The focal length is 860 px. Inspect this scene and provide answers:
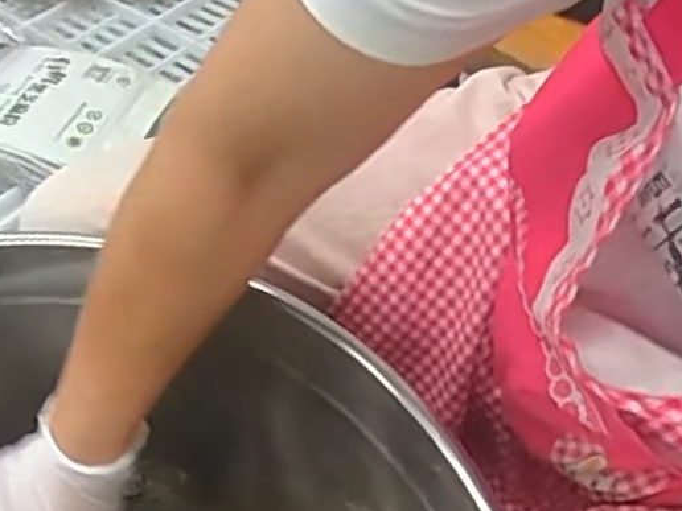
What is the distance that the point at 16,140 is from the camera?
637 mm

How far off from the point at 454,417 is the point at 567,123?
0.246m

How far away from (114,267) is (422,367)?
0.258m

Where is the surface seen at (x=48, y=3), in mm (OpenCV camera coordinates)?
(-291, -251, 833)

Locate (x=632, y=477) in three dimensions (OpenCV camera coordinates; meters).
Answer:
(0.145, 0.112, 0.452)

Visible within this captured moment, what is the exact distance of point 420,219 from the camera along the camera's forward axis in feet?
1.783

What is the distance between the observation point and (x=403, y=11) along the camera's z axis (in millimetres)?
285

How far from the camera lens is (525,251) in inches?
14.07

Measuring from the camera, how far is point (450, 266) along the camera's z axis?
548 millimetres

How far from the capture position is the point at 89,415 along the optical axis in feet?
1.387

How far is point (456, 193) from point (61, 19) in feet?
1.606

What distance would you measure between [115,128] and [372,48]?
427mm

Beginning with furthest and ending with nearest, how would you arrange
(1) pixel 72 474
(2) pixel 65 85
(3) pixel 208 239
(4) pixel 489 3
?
(2) pixel 65 85, (1) pixel 72 474, (3) pixel 208 239, (4) pixel 489 3

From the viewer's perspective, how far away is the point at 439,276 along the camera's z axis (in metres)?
0.550

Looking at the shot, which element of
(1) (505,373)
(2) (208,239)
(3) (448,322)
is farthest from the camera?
(3) (448,322)

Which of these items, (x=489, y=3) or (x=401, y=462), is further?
(x=401, y=462)

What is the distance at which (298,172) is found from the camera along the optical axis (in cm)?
36.2

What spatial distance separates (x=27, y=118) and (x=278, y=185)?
0.374 metres

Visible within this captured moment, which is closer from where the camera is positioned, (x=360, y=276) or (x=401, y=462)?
(x=401, y=462)

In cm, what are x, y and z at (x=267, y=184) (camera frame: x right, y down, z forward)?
(-3.1, -3.0, 36.1)

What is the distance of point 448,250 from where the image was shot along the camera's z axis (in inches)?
21.49

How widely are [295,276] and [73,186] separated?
15.8 centimetres

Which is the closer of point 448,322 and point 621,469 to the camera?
point 621,469
